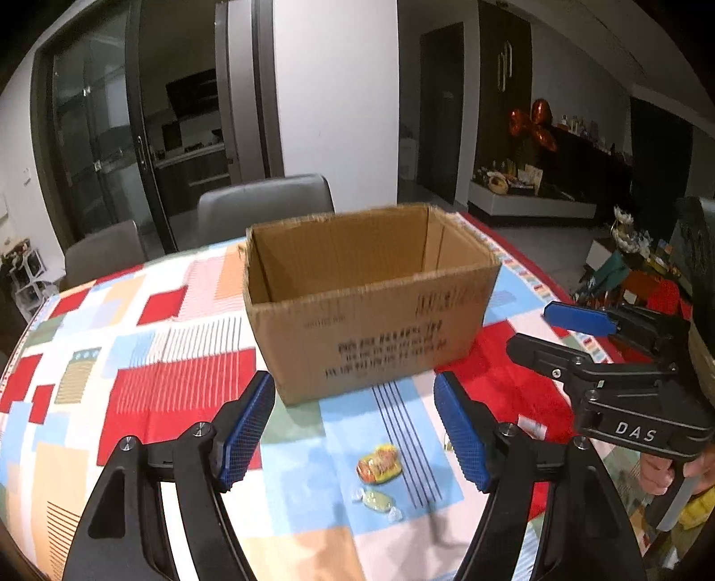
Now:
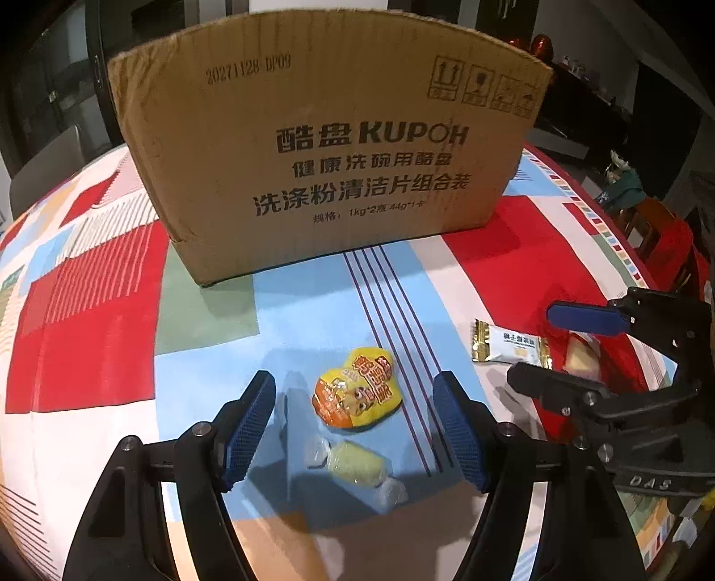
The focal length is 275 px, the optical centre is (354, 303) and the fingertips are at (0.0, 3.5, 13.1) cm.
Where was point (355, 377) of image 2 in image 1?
[377, 458]
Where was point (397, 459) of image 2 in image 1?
[398, 498]
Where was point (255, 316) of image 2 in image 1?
[323, 426]
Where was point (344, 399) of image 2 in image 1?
[372, 469]
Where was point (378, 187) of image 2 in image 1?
[391, 358]
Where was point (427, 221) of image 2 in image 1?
[423, 364]
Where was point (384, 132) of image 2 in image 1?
[392, 336]
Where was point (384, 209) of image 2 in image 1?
[395, 366]
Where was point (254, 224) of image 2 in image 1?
[324, 380]
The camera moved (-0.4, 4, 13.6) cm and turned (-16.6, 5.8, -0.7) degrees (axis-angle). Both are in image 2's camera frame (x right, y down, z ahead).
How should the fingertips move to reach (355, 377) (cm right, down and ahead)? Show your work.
Same point in image 1: (377, 458)
Lens distortion: too large to triangulate
Depth: about 12.2 cm
Right of the camera = (x - centre x) * depth / focal length = (355 - 354) * 12.2 / 275 = 0.0 cm
Down from the camera = (y - centre y) * depth / focal length = (377 - 303) * 12.2 / 275 = 3.3 cm
From the fingertips = (right, down, depth) - fingertips = (0.0, 3.3, 12.2) - (0.0, 3.5, 13.1) = (0.0, -0.2, -0.9) cm
Would the fingertips close on that exact spot? yes
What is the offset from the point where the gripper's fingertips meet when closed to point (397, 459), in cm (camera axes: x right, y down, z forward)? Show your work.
Same point in image 1: (398, 498)
Lens distortion: too large to triangulate
Depth: about 11.7 cm
Right of the camera: about 2.1 cm
Down from the camera: about 7.5 cm
From the fingertips = (right, down, depth) - fingertips = (2.1, 7.5, 11.7) - (0.0, 3.5, 13.1) = (2.1, 4.0, -1.4) cm
Would the fingertips close on that exact spot? no
